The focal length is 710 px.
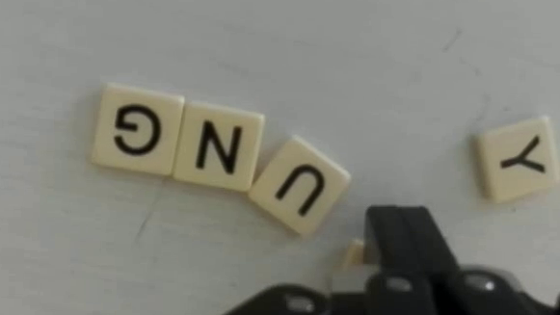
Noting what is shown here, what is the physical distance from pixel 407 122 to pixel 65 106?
8.1cm

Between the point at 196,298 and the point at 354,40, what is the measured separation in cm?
7.3

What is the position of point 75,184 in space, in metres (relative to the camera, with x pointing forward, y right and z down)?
(0.165, -0.048, 0.006)

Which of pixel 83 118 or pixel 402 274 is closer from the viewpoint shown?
pixel 402 274

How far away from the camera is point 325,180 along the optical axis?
0.17 meters

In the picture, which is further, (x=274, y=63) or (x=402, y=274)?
(x=274, y=63)

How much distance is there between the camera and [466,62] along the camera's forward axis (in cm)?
17.4

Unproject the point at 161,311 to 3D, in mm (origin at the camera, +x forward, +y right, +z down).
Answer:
(171, -29, 38)

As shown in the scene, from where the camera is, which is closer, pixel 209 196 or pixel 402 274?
pixel 402 274

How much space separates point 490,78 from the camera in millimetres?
175

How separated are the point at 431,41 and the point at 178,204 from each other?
0.238 ft

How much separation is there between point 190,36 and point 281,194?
0.141 feet

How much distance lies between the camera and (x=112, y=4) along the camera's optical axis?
0.16m

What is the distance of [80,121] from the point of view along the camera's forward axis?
0.535 ft

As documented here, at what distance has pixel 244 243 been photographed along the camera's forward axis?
0.17 metres

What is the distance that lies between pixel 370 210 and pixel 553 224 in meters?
0.05

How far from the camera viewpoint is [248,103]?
168 millimetres

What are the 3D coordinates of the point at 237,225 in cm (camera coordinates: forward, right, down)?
(17.1, -1.0, 1.7)

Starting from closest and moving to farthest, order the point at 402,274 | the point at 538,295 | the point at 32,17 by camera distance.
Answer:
the point at 402,274, the point at 32,17, the point at 538,295

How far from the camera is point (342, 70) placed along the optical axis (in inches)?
6.68

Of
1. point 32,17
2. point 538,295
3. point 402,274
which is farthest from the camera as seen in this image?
point 538,295

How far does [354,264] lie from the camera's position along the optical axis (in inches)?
6.88

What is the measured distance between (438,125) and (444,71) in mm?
13
